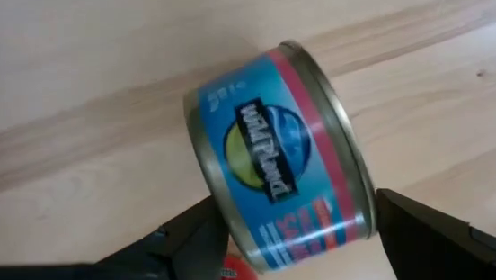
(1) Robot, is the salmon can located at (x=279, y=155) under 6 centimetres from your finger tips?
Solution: Yep.
